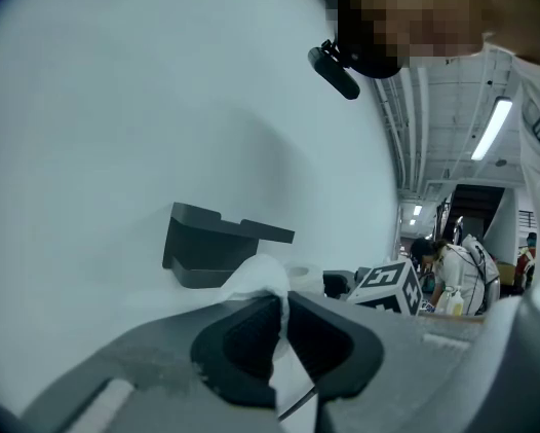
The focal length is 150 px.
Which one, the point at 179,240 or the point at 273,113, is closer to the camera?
the point at 179,240

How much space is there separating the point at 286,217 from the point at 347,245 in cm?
46.3

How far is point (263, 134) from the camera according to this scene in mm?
285

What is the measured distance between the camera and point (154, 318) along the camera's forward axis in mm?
193

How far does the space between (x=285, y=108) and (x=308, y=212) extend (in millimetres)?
275

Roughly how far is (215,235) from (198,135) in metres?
0.160

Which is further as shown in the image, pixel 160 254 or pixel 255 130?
pixel 255 130

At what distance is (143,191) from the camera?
0.171 metres

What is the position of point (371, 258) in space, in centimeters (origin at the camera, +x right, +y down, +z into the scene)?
(83.2, 35.6, 112.1)

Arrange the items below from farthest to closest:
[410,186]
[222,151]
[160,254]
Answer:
[410,186] → [222,151] → [160,254]

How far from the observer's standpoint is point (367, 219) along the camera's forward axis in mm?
859

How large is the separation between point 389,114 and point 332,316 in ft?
6.387

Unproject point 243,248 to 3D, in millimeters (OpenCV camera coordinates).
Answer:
(-50, 61, 293)

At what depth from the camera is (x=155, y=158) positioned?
17.4cm

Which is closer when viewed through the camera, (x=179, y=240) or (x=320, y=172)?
(x=179, y=240)

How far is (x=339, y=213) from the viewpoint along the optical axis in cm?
56.6

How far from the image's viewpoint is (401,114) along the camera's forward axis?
3.789ft

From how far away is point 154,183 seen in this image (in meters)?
0.179

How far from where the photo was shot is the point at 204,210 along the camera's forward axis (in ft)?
0.488

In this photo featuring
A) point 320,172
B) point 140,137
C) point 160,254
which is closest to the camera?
point 140,137

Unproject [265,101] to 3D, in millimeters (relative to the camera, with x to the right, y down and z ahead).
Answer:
(-11, -236, 273)

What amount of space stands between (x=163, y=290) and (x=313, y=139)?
1.577ft

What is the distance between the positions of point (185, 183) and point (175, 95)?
0.435 feet
